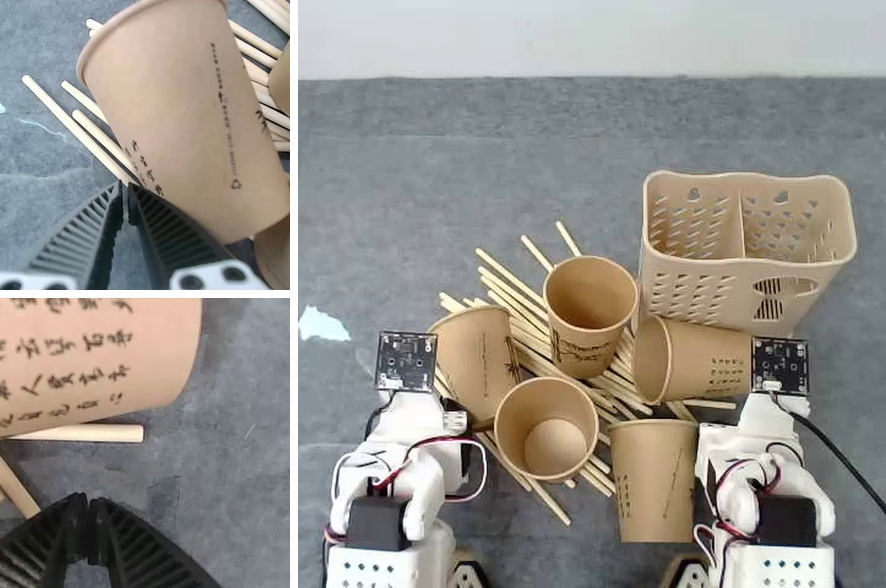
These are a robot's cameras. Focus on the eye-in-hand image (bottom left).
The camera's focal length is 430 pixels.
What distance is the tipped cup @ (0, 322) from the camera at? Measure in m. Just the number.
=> 0.081
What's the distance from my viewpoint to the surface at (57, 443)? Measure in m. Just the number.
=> 0.146
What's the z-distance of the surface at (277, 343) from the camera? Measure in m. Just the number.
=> 0.150
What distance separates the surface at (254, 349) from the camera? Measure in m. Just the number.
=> 0.149
